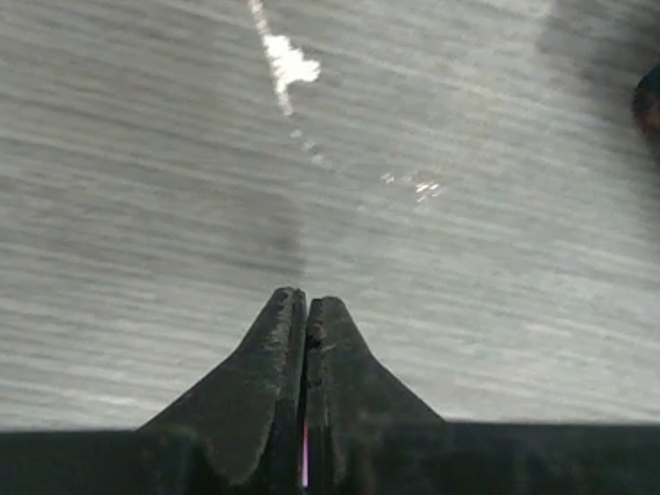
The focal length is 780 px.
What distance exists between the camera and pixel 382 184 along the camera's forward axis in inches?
6.05

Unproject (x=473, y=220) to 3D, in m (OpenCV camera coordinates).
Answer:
(0.030, -0.006, 0.162)

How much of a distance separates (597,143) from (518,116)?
0.019m

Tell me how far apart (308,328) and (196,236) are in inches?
1.51

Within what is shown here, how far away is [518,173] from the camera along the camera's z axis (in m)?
0.158

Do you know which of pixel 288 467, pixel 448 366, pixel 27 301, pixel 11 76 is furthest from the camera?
pixel 448 366

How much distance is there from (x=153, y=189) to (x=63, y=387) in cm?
5.1

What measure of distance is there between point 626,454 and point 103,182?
124mm

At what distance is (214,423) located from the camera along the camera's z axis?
85 mm

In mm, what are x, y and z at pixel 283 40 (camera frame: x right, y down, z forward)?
(-8, -36, 136)

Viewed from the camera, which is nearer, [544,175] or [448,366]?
[544,175]

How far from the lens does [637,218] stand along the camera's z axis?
0.552ft

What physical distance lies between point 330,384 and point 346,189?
61 millimetres

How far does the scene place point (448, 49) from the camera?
142 mm

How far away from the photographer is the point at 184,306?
0.160 meters

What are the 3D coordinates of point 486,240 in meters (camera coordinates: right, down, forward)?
(0.033, -0.002, 0.164)

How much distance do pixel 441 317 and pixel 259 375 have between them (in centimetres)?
7.8

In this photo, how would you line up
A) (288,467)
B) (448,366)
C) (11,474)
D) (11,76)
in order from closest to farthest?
(11,474) → (288,467) → (11,76) → (448,366)

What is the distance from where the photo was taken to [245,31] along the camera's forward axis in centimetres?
13.4

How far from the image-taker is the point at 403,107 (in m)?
0.146

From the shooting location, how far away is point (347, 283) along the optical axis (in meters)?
0.164

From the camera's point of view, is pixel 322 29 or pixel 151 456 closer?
pixel 151 456

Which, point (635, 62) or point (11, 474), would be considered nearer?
point (11, 474)
